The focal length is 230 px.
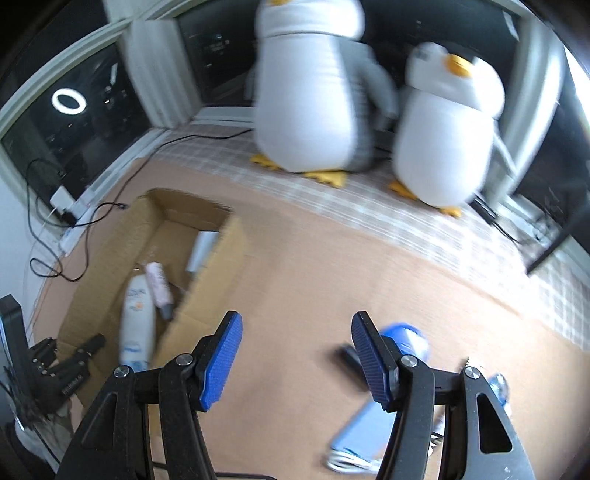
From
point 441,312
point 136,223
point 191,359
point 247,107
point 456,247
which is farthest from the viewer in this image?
point 247,107

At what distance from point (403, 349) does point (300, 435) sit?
118mm

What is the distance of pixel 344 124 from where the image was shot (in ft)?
0.745

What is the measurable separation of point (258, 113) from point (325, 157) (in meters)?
0.114

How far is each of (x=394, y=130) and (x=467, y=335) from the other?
259 millimetres

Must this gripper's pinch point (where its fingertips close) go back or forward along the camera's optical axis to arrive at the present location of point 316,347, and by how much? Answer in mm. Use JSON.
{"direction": "forward", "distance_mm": 65}

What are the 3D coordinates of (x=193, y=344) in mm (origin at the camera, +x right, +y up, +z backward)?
(-96, -82, -186)

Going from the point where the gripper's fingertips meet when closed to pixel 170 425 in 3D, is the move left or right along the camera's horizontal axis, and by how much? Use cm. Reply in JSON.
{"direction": "left", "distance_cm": 3.5}

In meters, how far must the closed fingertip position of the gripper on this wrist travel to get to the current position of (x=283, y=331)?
0.084

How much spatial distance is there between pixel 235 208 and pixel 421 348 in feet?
0.889

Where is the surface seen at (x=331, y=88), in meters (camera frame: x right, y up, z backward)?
(0.038, 0.183, -0.195)

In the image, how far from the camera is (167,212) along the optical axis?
0.927 ft

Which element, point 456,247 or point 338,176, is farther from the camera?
point 338,176

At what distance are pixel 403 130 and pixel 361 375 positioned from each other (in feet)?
0.850

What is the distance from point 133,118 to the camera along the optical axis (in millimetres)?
401

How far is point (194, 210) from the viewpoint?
246 millimetres

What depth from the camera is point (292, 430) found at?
15.7 centimetres

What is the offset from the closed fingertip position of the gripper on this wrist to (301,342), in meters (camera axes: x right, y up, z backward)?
(0.004, -0.042, -0.069)

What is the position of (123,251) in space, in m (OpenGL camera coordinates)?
(-0.231, 0.007, -0.239)

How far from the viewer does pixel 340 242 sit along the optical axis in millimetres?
247

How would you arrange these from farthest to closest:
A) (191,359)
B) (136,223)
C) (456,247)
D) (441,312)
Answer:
1. (136,223)
2. (456,247)
3. (441,312)
4. (191,359)

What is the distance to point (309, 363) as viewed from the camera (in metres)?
0.188

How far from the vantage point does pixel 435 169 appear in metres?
0.204

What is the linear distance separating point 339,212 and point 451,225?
0.153 metres

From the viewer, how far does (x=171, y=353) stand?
154 millimetres

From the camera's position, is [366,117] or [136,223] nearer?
[366,117]
